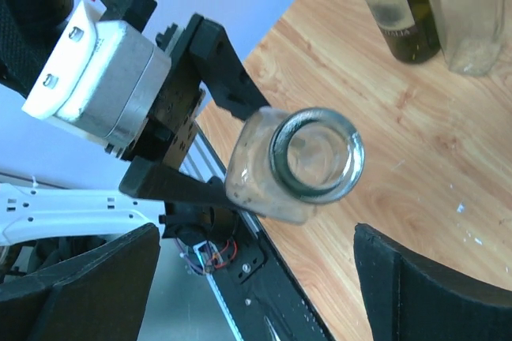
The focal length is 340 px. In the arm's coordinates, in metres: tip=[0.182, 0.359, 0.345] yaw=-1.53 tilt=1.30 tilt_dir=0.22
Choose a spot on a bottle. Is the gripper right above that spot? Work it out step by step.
Bottle: pixel (404, 16)
Spot straight below the gripper: (413, 289)
Offset right in the picture ~ 0.058 m (measured in the arm's xy plane; from this camera angle, the point appears left of the landing spot)
Offset up in the picture ~ 0.287 m
Picture right, in the arm's axes = (cos(yaw), sin(yaw)) = (cos(-1.53), sin(-1.53)) = (0.041, -0.999)
Picture up, in the arm's axes = (-sin(yaw), cos(yaw)) = (0.999, 0.041)
Move = offset right * picture right + offset up * picture up = 0.058 * (0.041, -0.999) + 0.287 * (0.999, 0.041) = (0.289, -0.046) m
Target = tip + move = (0.182, 0.359) + (0.289, -0.046) = (0.471, 0.313) m
Distance to move = sqrt(0.289**2 + (-0.046)**2) = 0.293 m
Lined up (within 0.02 m)? 0.293 >= 0.02, so no
